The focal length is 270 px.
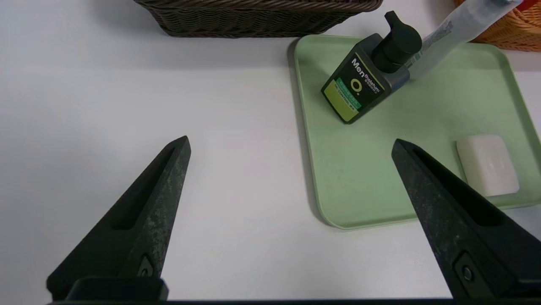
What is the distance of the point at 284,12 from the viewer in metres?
0.305

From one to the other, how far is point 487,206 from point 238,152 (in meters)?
0.267

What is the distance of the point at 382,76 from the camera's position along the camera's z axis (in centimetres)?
27.4

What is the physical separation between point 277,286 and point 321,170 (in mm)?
141

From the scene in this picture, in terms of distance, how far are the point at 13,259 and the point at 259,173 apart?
248 millimetres

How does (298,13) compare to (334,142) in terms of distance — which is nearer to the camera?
(298,13)

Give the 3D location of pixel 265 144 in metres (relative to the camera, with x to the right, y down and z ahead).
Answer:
(-0.005, -0.012, 0.336)

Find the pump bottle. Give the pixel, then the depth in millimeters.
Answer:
(363, 86), 299 millimeters

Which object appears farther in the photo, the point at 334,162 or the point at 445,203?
the point at 334,162

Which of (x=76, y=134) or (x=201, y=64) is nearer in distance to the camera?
(x=76, y=134)

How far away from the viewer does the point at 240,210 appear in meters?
0.307

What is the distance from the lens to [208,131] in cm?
32.6

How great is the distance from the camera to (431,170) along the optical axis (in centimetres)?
9.9

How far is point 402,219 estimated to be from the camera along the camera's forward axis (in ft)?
1.131

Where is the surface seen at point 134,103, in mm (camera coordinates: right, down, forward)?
(-159, -60, 317)

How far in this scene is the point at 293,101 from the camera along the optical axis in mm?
363

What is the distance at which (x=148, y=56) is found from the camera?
0.338 metres

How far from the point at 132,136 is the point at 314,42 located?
0.274 metres

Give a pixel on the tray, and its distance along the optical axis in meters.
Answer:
[380, 191], 0.350 meters

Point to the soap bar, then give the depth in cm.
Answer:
[488,165], 36.4 cm
